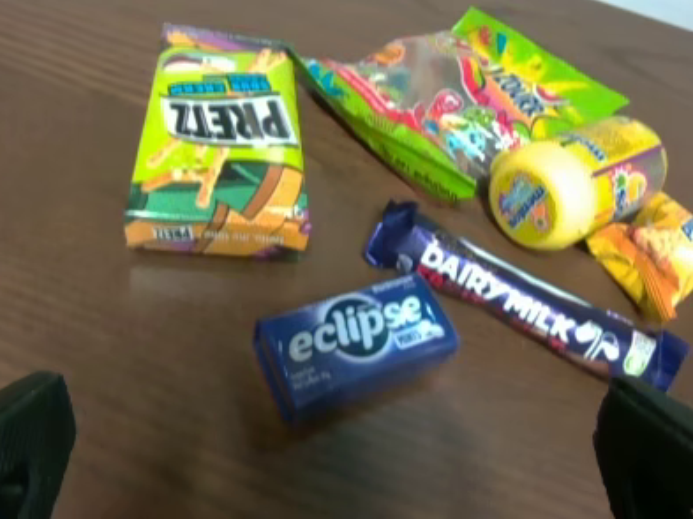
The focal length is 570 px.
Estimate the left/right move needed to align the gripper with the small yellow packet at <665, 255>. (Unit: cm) Right 16.3 cm
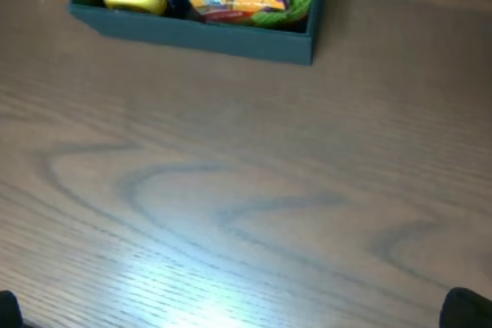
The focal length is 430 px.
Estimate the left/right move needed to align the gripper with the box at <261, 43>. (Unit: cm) Right 2.8 cm
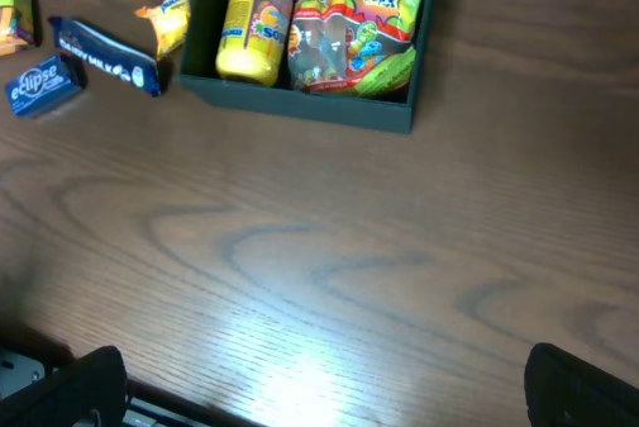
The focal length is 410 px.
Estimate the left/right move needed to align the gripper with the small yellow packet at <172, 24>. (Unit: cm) Left 14.3 cm
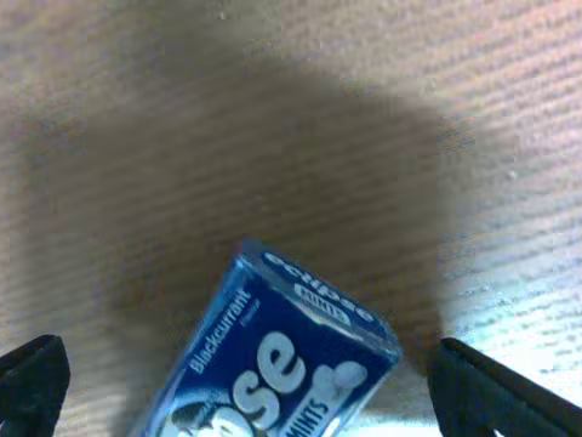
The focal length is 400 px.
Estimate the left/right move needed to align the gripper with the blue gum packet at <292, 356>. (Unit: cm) Right 1.0 cm
